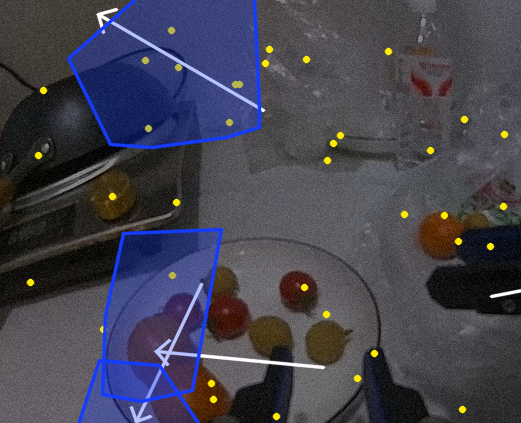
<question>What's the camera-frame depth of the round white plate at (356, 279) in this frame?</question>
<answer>22.5 cm.</answer>
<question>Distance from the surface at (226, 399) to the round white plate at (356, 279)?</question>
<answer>11.6 cm.</answer>
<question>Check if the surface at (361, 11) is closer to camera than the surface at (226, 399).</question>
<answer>No.</answer>
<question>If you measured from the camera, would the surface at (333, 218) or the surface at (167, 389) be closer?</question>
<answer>The surface at (167, 389).</answer>
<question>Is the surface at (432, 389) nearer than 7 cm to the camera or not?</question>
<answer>No.</answer>
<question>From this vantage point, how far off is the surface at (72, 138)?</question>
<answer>37.8 cm.</answer>
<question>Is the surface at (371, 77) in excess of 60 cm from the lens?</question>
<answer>No.</answer>
